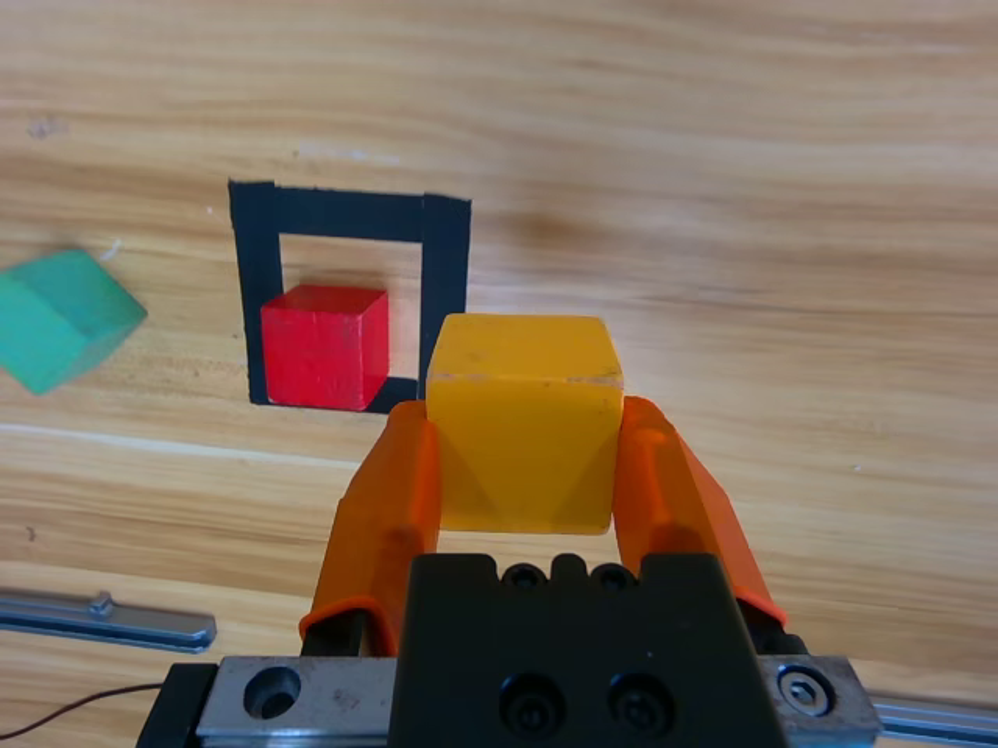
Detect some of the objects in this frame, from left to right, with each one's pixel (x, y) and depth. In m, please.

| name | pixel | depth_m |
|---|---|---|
| green cube | [61, 314] | 0.241 |
| metal rail | [102, 619] | 0.346 |
| red cube | [325, 346] | 0.235 |

